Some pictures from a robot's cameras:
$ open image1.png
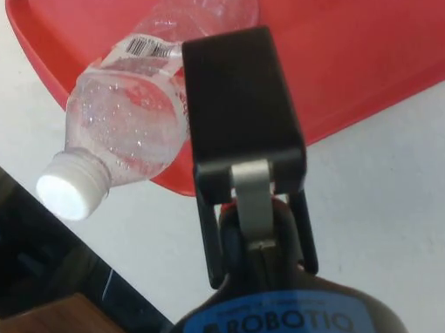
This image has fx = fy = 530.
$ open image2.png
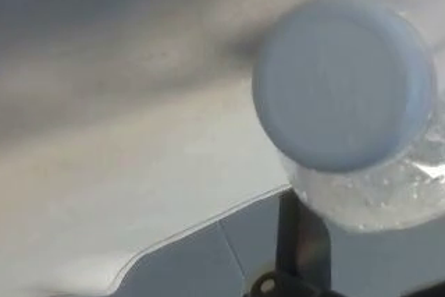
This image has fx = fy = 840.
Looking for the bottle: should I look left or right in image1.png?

Left

